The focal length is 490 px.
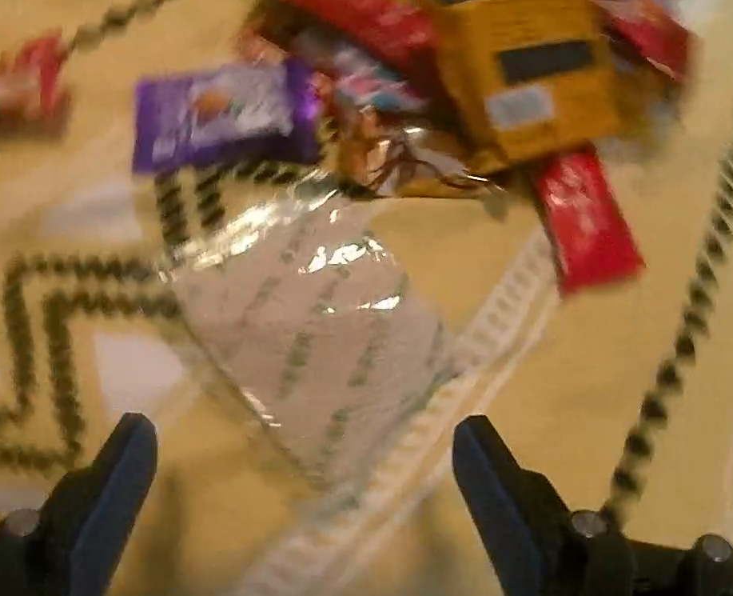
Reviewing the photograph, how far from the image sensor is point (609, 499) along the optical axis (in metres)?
0.175

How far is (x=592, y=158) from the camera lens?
8.38 inches

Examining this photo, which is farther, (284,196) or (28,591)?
(284,196)

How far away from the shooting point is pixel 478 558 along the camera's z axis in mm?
157

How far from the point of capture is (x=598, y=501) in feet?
0.572

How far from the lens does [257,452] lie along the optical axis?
0.154m

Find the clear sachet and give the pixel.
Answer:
(329, 347)

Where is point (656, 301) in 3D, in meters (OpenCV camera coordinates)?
(0.145, 0.001, 0.214)

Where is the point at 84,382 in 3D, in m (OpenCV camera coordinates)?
(-0.096, 0.029, 0.147)

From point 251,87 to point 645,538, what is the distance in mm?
259

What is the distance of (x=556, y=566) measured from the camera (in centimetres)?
6.8

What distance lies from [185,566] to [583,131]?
9.24 inches

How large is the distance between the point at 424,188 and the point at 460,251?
0.096ft

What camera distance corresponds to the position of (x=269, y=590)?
0.140m

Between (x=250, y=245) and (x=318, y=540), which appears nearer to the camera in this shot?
(x=318, y=540)

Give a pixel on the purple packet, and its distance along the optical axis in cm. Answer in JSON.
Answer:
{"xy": [225, 115], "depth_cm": 18.8}

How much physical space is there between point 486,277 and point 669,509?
138 millimetres

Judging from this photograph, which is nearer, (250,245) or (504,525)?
(504,525)

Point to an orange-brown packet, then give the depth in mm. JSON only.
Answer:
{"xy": [537, 75], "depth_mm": 186}

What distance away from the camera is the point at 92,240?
165mm
